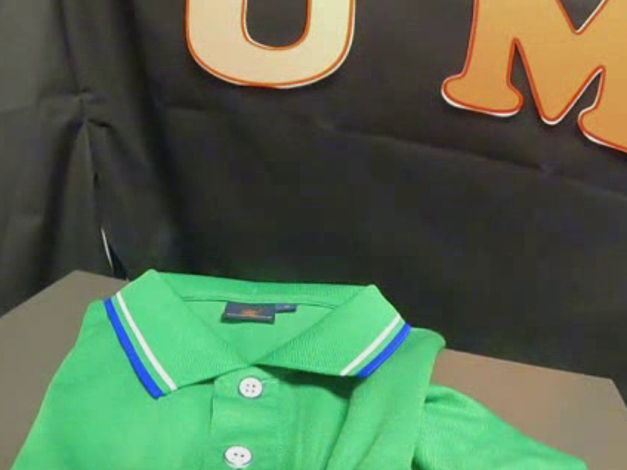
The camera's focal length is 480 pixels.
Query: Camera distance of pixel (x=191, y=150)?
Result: 883 millimeters
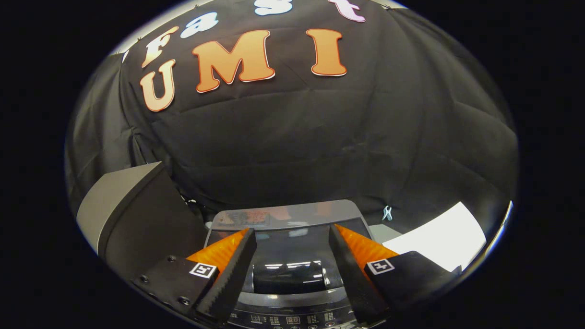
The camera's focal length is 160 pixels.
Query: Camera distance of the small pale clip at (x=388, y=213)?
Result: 984 millimeters
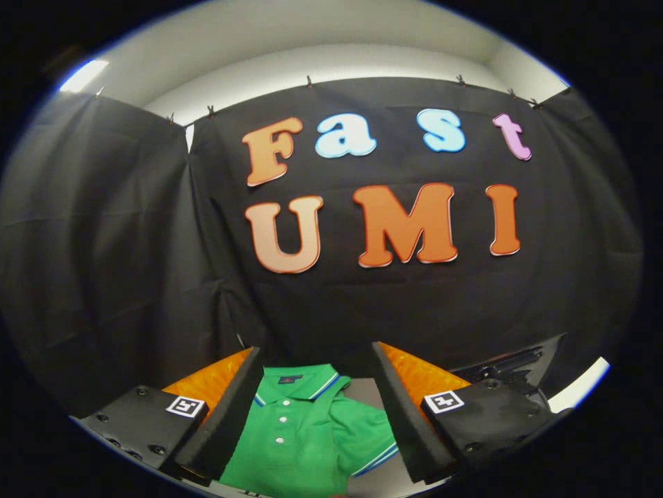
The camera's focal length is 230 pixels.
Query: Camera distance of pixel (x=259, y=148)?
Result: 918 millimeters
